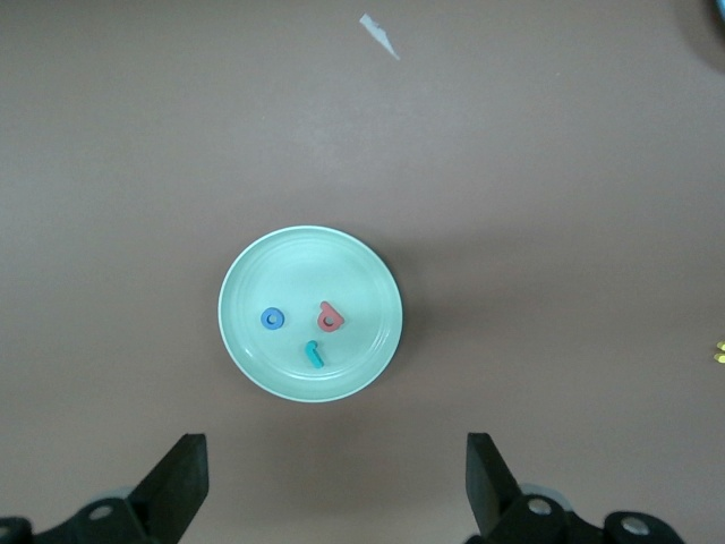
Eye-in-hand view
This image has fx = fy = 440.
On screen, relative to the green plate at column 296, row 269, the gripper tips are lower.
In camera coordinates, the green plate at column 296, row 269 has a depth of 48.0 cm.
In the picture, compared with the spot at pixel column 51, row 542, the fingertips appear higher.
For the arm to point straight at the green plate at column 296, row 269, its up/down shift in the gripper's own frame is 4.3 cm up.
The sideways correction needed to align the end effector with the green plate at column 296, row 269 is 6.6 cm left.
